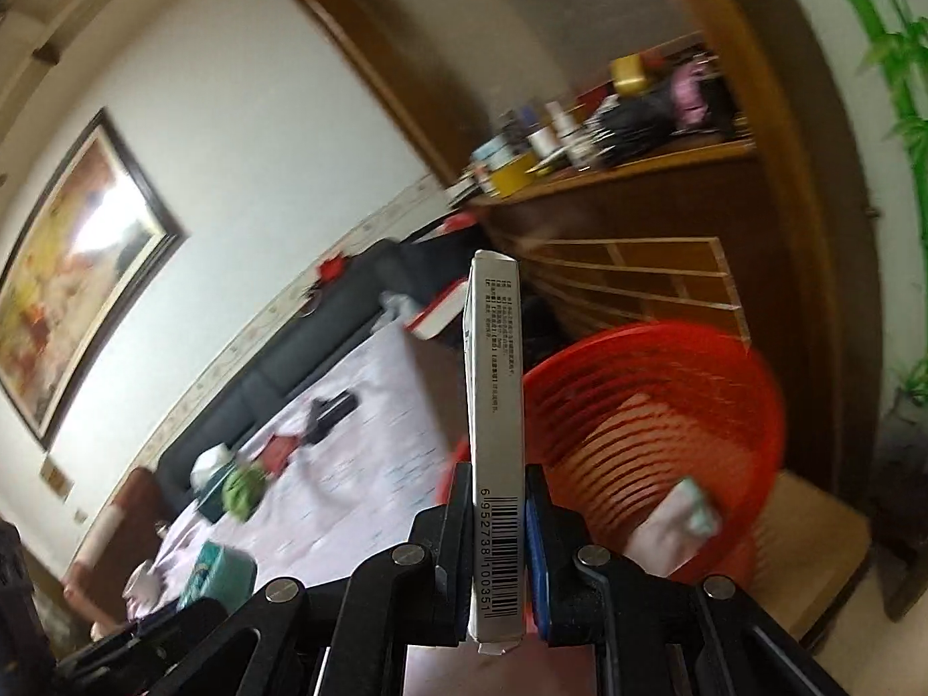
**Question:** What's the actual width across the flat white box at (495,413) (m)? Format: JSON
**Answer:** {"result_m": 0.015}

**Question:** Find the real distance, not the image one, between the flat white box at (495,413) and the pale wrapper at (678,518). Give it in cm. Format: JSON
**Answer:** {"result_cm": 25.4}

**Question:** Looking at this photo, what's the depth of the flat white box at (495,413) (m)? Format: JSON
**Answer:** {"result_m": 0.112}

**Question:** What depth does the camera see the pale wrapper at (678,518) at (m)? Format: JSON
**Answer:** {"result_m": 0.289}

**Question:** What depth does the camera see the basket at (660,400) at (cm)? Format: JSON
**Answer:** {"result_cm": 30.0}

